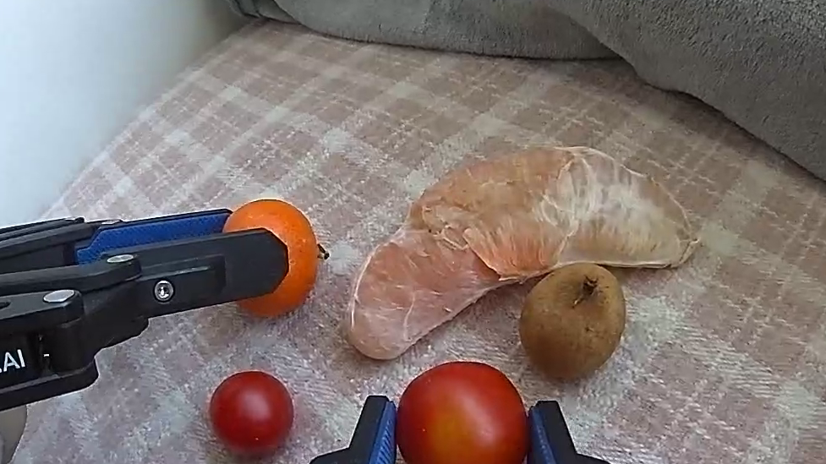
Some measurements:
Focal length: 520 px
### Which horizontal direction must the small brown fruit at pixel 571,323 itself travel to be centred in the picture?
left

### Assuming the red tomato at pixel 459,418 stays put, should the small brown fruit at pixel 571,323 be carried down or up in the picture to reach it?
down

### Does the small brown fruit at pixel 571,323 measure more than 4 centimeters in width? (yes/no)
no

